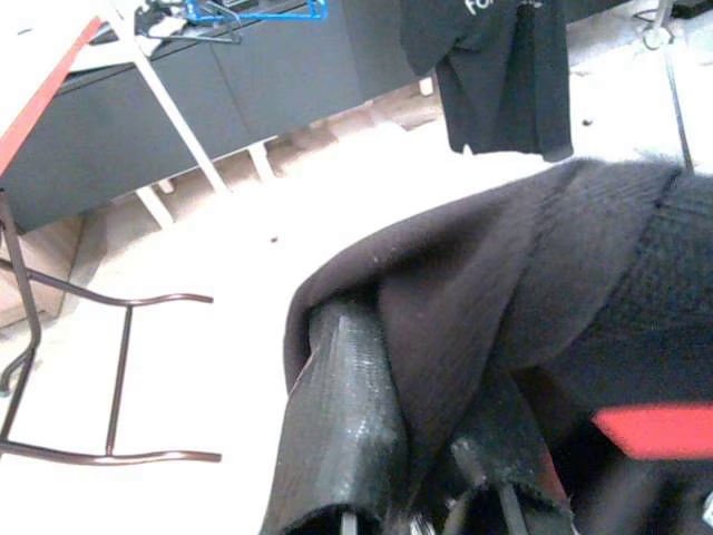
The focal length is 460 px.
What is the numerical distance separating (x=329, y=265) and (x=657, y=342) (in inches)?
2.09

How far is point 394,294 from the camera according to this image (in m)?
0.072

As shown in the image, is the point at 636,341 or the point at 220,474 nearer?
the point at 636,341

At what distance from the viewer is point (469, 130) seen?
1.149m

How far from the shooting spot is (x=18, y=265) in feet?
3.110

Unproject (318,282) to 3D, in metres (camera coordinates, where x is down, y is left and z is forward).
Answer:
(0.003, 0.008, 0.083)

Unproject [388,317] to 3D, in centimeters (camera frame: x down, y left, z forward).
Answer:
(0.8, -0.4, 7.1)

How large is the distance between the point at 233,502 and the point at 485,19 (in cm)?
106.8

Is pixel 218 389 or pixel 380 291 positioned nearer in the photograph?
pixel 380 291

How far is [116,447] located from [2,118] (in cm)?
74.2

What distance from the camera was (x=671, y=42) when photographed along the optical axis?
1012 millimetres

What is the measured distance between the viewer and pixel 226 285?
1.274 m

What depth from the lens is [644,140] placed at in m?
1.287

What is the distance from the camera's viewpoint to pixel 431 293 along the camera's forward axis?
0.067m

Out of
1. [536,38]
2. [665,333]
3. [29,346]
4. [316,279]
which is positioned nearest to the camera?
[665,333]

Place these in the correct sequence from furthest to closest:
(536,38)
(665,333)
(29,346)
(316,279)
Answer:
(29,346) > (536,38) > (316,279) > (665,333)

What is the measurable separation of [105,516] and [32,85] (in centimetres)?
79.2

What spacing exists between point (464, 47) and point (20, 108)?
81.2 centimetres

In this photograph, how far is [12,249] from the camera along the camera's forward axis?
91.9 cm

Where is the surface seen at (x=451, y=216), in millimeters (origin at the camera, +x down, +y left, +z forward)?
(-8, -14, 69)

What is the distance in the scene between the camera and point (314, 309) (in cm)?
8.1

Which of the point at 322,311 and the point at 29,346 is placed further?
the point at 29,346

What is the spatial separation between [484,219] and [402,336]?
0.021 metres
